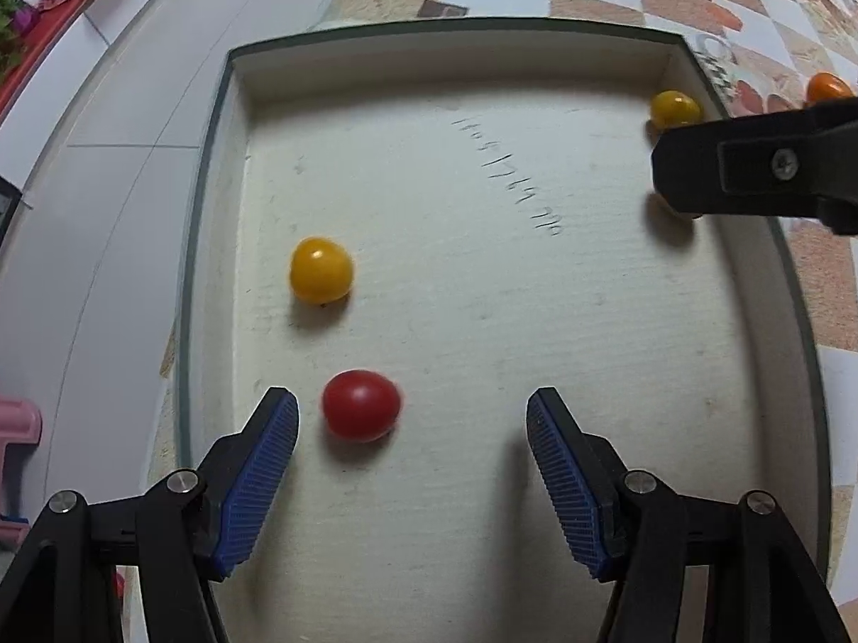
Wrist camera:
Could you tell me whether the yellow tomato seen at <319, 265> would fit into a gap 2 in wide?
Yes.

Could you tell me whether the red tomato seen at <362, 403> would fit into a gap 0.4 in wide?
No.

